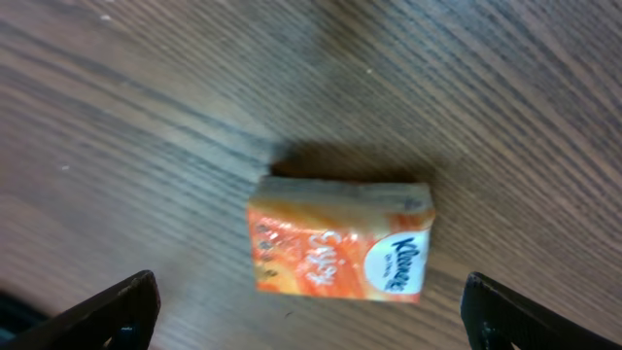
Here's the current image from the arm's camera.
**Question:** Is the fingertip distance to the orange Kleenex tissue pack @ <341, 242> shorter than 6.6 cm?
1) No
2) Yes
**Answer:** 2) Yes

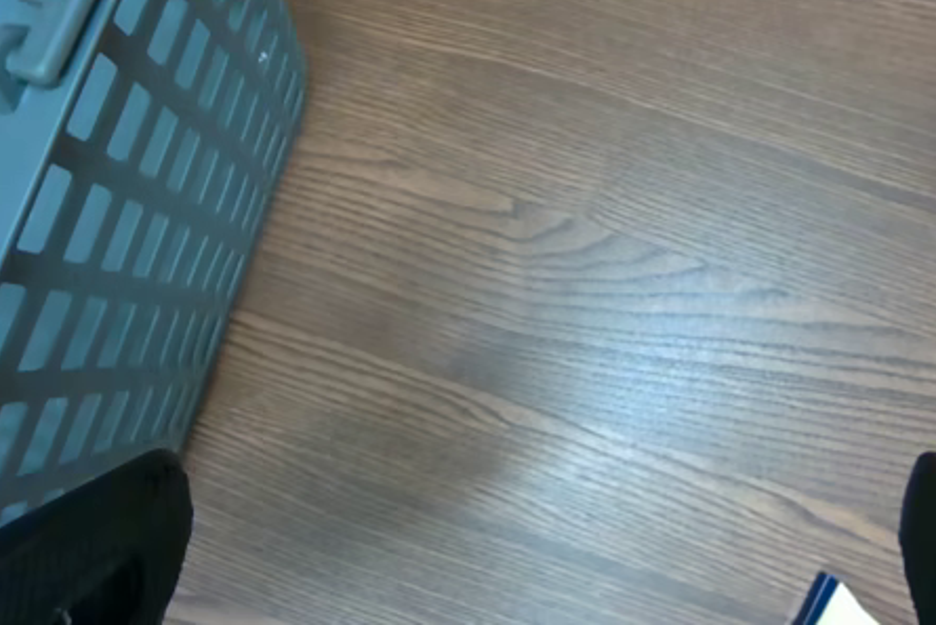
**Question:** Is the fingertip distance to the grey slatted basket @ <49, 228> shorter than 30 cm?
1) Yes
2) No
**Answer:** 1) Yes

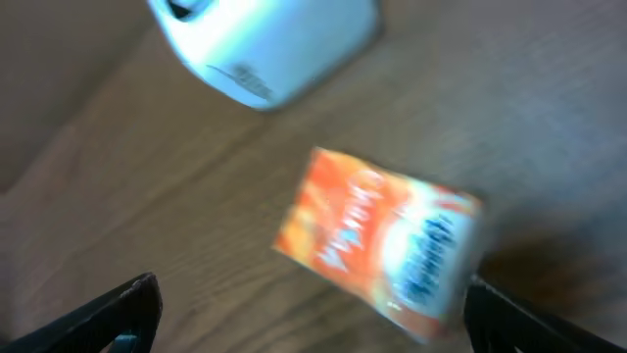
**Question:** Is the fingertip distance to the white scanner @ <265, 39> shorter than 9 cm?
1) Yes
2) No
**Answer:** 2) No

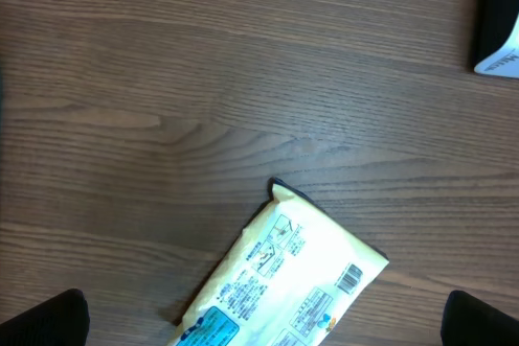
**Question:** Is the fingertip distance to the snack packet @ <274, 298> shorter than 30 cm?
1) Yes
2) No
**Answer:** 1) Yes

